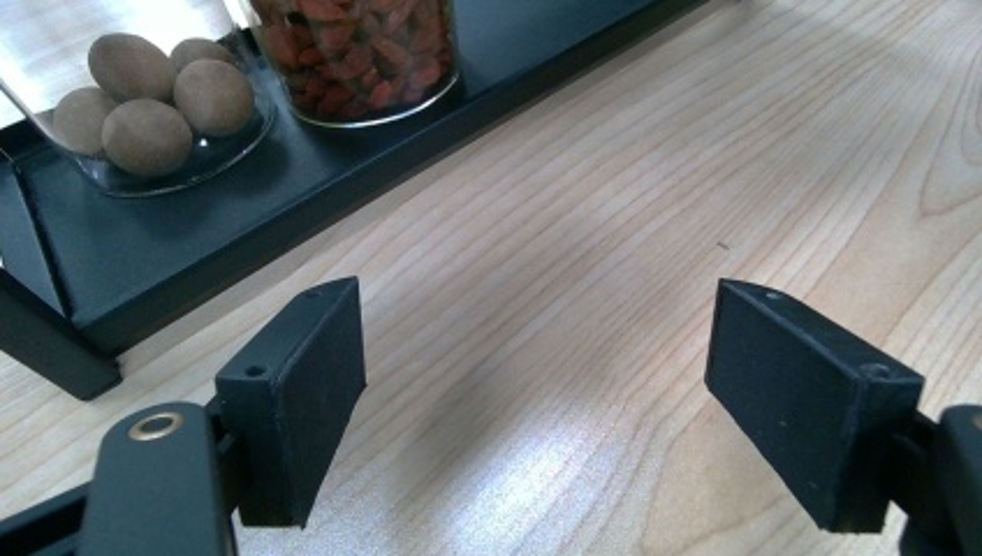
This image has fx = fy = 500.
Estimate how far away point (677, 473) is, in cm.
10.7
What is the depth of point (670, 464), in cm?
10.8
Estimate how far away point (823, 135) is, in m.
0.168
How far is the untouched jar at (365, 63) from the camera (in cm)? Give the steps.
Physical size ≈ 5.7 cm
Opposite edges: (274, 63), (455, 63)
Size in the image = 455 − 274 = 181 px
Distance from the camera = focal length × physical size ÷ size in the image = 500 × 5.7 ÷ 181 = 15.7 cm
